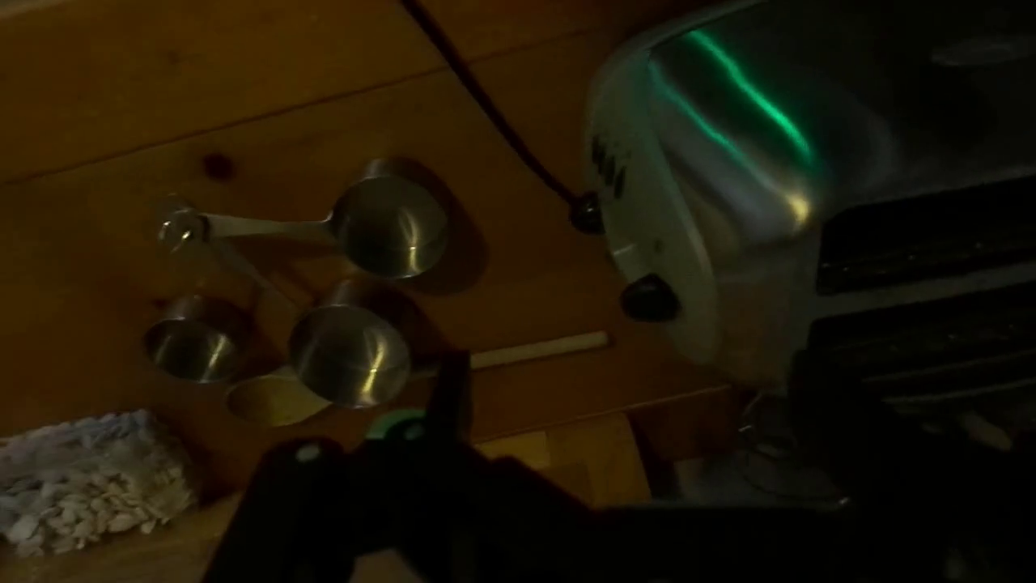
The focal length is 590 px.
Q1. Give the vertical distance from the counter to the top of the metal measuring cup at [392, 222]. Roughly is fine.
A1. 3 centimeters

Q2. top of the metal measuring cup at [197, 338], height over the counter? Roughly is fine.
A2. 2 centimeters

